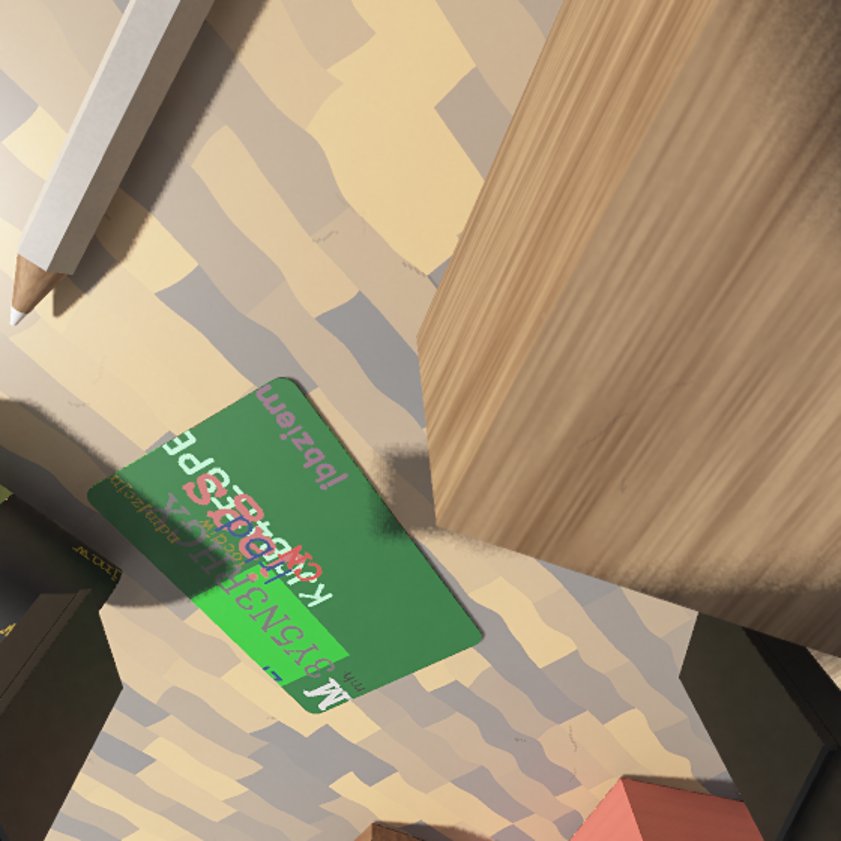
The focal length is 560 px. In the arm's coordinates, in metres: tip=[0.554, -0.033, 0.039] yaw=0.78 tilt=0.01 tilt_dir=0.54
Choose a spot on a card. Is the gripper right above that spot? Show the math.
Card: at (287, 548)
Spot straight below the gripper: (402, 489)
Error right in the picture: about -0.026 m
Error up in the picture: about -0.015 m
Picture right, in the arm's axes = (cos(yaw), sin(yaw)) = (cos(0.78), sin(0.78)) = (0.711, 0.703)
Picture up, in the arm's axes = (-sin(yaw), cos(yaw)) = (-0.703, 0.711)
Move = error right * picture right + error up * picture up = -0.026 * (0.711, 0.703) + (-0.015) * (-0.703, 0.711) = (-0.008, -0.029) m
Goal = tip + move = (0.554, -0.033) + (-0.008, -0.029) = (0.546, -0.062) m
Length of the move = sqrt((-0.008)^2 + (-0.029)^2) = 0.030 m
Lined up (within 0.02 m)? 0.030 >= 0.02, so no
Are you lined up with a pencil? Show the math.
Pencil: at (102, 141)
Spot straight below the gripper: (402, 489)
Error right in the picture: about -0.045 m
Error up in the picture: about 0.068 m
Picture right, in the arm's axes = (cos(yaw), sin(yaw)) = (cos(0.78), sin(0.78)) = (0.711, 0.703)
Picture up, in the arm's axes = (-sin(yaw), cos(yaw)) = (-0.703, 0.711)
Move = error right * picture right + error up * picture up = -0.045 * (0.711, 0.703) + 0.068 * (-0.703, 0.711) = (-0.080, 0.017) m
Goal = tip + move = (0.554, -0.033) + (-0.080, 0.017) = (0.474, -0.016) m
Length of the move = sqrt((-0.080)^2 + 0.017^2) = 0.082 m
Lined up (within 0.02 m)? 0.082 >= 0.02, so no
